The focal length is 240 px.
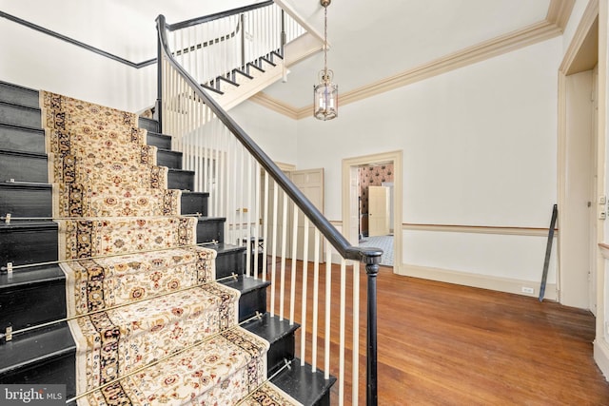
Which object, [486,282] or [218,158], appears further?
[486,282]

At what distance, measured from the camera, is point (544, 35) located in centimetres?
289

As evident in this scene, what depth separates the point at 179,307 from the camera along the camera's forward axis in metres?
1.19

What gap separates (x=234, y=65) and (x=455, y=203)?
12.7 feet

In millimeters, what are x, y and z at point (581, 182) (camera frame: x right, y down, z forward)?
(2986, -225, 2586)

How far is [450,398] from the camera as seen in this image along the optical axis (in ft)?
4.63

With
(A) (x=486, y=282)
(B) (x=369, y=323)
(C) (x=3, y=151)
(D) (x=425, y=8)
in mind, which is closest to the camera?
(B) (x=369, y=323)

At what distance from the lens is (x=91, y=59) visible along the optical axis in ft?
9.53

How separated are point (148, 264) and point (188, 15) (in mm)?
4008

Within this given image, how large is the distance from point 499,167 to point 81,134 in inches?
178

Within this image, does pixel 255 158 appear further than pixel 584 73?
No

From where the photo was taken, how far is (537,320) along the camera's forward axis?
91.3 inches

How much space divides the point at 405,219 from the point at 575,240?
72.5 inches

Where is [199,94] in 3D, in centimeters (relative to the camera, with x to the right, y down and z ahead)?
(-85, -87, 193)

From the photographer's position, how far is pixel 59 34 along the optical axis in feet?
8.79

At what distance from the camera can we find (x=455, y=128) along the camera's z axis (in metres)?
3.48

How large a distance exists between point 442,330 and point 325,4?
353 cm

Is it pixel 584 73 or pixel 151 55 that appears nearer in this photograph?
pixel 584 73

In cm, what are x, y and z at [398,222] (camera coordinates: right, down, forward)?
(155, 32, 398)

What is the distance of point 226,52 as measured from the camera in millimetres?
3400

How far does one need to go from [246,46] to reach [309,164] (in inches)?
96.0

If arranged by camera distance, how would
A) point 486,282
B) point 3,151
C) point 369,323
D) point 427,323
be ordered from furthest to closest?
point 486,282 → point 427,323 → point 3,151 → point 369,323

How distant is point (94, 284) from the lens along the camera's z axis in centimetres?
112
